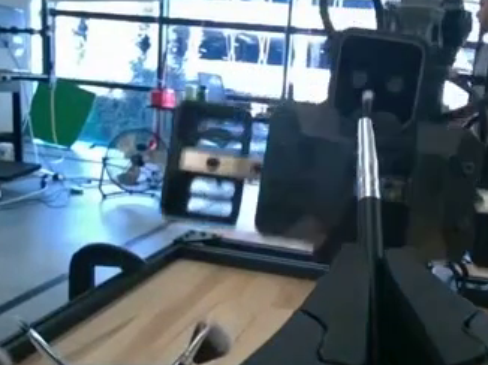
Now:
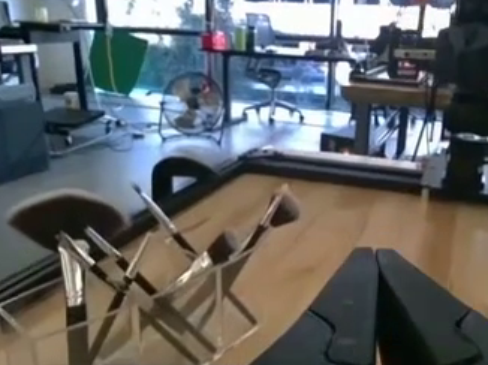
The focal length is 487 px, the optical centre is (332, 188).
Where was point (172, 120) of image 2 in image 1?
[115, 176]
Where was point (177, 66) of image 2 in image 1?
[125, 119]
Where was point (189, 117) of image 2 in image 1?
[133, 174]
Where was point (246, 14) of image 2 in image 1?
[198, 73]
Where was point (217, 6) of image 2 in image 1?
[171, 62]
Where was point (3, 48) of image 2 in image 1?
out of view
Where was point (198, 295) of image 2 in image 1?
out of view
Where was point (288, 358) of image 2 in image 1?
on the gripper
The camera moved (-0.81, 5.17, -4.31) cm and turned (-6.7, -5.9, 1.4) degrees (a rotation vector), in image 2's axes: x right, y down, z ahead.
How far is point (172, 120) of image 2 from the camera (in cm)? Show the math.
In image 1: (115, 176)
Lens distortion: small
With the camera's turn undone = (115, 176) rotated by (6.7, 5.9, -1.4) degrees = (170, 125)
Disparity in y = 125 - 120 = 5 px, too small to triangulate
Depth ≈ 423.8 cm
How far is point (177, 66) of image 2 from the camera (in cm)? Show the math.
In image 1: (125, 119)
Lens distortion: small
With the camera's turn undone = (125, 119) rotated by (6.7, 5.9, -1.4) degrees = (176, 68)
Disparity in y = 68 - 66 = 2 px, too small to triangulate
Depth ≈ 442.4 cm
